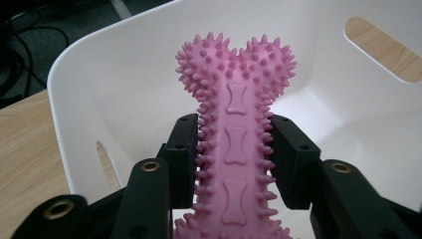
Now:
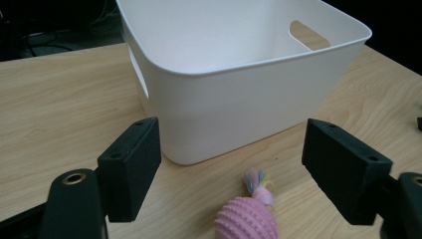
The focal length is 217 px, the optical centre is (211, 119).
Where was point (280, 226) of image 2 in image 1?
out of view
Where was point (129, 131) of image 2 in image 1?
on the gripper
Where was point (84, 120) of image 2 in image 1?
hidden
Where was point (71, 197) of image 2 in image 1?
on the gripper
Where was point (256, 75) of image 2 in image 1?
out of view
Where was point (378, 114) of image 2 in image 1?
out of view
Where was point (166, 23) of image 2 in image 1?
[151, 68]
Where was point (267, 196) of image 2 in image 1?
out of view
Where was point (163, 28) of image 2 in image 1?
[148, 75]
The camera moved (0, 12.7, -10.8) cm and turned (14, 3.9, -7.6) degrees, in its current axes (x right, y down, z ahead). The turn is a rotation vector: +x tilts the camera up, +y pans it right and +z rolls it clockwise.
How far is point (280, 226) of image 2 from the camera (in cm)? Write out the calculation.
In image 1: out of view, so can't triangulate
Depth ≈ 23.4 cm
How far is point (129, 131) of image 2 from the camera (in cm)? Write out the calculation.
In image 1: it moves with the camera, so can't triangulate
Depth ≈ 8.4 cm
